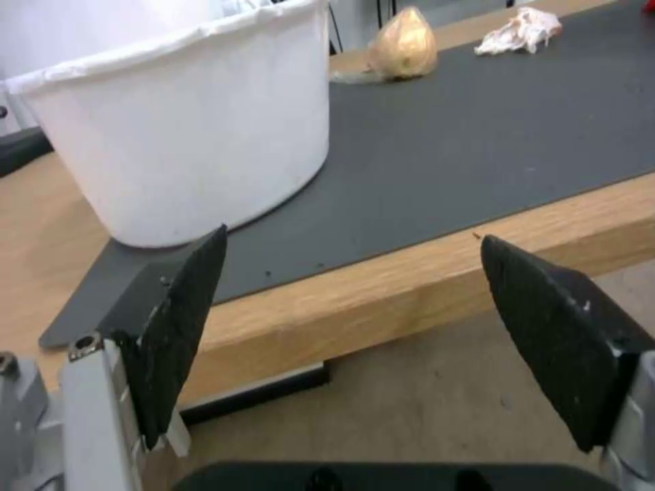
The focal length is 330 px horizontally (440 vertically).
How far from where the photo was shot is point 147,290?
0.090 metres

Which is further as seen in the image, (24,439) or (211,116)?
(211,116)

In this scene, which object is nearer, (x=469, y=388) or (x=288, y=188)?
(x=288, y=188)

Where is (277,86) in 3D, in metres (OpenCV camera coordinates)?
(-0.032, -0.078, 0.213)

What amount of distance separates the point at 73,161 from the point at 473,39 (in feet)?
1.805

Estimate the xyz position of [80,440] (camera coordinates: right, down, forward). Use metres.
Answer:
(-0.045, 0.027, 0.060)

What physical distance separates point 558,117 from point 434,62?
8.18 inches

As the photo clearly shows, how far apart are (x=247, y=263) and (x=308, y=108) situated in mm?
97

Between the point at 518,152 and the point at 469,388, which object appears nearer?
the point at 518,152

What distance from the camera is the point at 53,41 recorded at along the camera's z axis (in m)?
0.669

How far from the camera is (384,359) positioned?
1151mm

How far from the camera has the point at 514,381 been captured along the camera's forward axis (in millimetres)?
1001

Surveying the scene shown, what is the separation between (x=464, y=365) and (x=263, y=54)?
106.3cm

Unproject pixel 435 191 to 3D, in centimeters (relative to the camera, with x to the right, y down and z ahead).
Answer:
(7.1, -2.7, 21.7)

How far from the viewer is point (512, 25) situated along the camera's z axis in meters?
0.434

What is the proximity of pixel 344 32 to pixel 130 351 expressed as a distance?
3.012 meters

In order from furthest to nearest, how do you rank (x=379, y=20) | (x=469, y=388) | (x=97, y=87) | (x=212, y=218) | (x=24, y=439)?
(x=379, y=20) > (x=469, y=388) > (x=212, y=218) > (x=97, y=87) > (x=24, y=439)

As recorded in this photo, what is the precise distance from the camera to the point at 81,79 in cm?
17.0

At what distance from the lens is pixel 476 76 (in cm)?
37.6

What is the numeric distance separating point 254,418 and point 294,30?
104.4 centimetres

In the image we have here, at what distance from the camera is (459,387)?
1.023m

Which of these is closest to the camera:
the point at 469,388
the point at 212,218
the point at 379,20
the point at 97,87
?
the point at 97,87

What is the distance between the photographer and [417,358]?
1125mm
